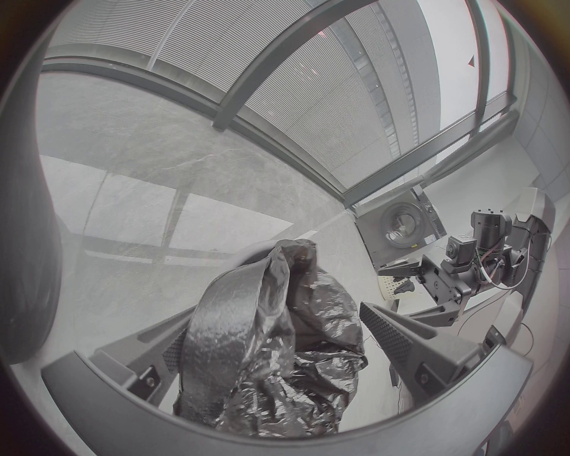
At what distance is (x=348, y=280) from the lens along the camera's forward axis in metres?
0.85

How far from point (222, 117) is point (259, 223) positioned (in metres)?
0.51

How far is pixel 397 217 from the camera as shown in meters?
1.31

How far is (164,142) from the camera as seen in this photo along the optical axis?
36.5 cm

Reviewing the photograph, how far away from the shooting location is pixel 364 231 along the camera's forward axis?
1495 mm

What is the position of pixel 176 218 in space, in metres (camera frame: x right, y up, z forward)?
(-0.261, 0.026, 0.323)

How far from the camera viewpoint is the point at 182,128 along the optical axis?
44.1 cm

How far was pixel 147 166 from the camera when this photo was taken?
0.997 feet

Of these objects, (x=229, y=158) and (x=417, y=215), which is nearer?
(x=229, y=158)

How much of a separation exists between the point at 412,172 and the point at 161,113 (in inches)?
80.07

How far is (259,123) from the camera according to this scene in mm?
749

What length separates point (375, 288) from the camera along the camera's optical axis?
1.18 m

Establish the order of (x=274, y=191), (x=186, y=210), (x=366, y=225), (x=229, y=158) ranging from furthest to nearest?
(x=366, y=225) > (x=274, y=191) > (x=229, y=158) > (x=186, y=210)

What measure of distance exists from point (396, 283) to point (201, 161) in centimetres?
164.5

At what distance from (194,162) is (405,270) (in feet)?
1.98

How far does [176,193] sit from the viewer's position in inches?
13.63

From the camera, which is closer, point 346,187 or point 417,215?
point 417,215

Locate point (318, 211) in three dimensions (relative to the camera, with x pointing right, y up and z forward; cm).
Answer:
(21.8, 11.3, 97.0)

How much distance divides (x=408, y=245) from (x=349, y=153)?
994 mm

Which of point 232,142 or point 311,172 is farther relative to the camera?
point 311,172

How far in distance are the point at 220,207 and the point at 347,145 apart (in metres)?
1.03

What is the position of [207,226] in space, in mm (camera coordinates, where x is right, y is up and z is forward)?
(-204, 7, 379)

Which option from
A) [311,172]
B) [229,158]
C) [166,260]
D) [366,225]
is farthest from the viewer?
[366,225]
